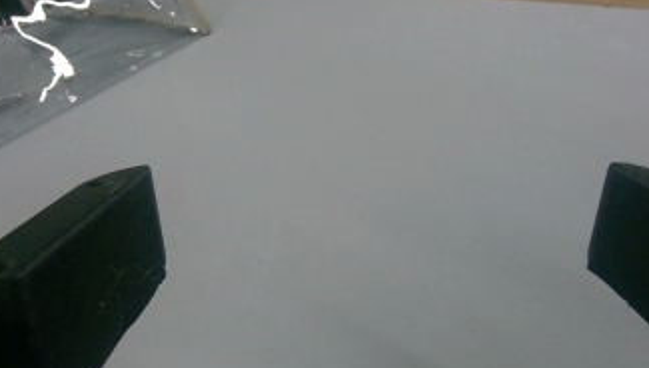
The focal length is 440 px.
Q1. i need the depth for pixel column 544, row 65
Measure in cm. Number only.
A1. 26.9

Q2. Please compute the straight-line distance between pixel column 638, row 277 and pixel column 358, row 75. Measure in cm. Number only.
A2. 24.6

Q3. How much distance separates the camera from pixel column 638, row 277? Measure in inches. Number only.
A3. 3.0

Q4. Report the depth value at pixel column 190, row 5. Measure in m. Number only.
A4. 0.401

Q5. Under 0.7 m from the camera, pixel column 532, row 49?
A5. Yes.

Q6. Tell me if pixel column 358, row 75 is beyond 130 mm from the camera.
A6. Yes.

